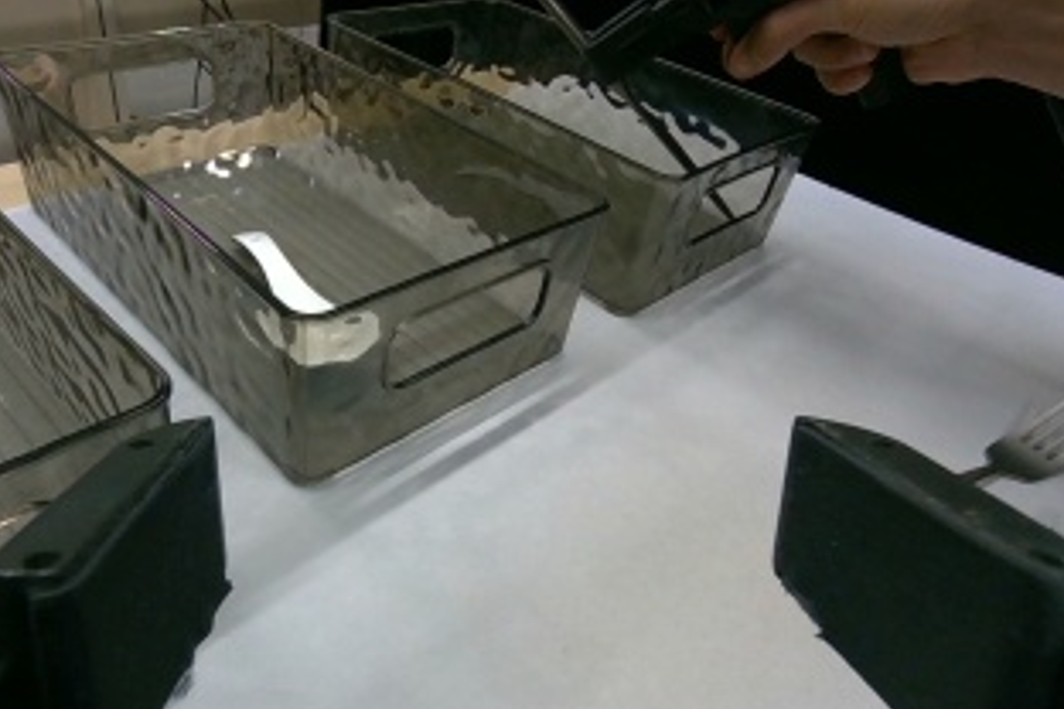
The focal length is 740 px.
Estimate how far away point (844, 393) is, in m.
0.351
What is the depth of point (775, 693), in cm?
22.8
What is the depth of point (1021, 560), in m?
0.064
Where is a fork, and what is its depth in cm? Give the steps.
Location: (1058, 434)
Edge pixels: (1027, 419), (1062, 466)
Size in pixels = sqrt((1062 - 1027)^2 + (466 - 419)^2) = 59 px
Physical size ≈ 2.7 cm
Distance from the camera = focal length * physical size / size in pixels = 740 * 2.7 / 59 = 33.9 cm
